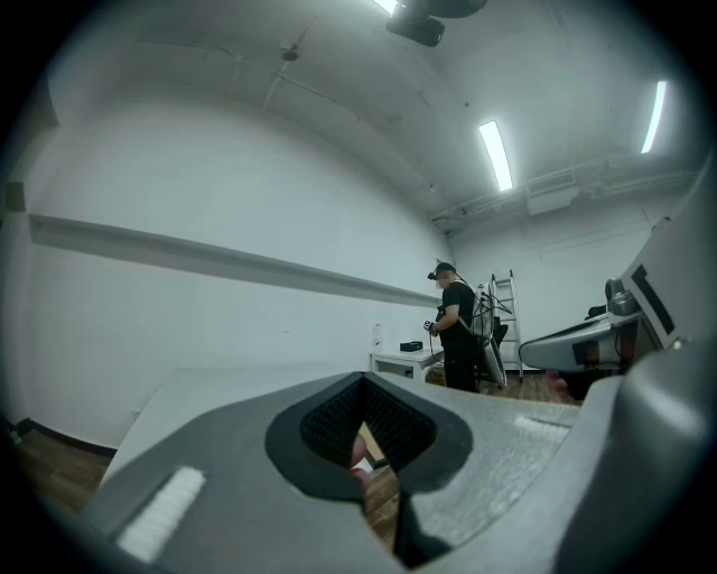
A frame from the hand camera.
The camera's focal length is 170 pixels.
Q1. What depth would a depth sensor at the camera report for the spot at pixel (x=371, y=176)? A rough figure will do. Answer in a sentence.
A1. Its depth is about 1999 millimeters.

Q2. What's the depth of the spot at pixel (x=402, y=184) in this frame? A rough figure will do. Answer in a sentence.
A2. It's about 2253 millimeters away.

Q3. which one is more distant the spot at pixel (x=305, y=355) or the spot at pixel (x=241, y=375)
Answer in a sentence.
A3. The spot at pixel (x=305, y=355) is deeper.

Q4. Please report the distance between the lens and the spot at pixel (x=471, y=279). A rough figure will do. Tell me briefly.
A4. Close to 3026 millimeters.

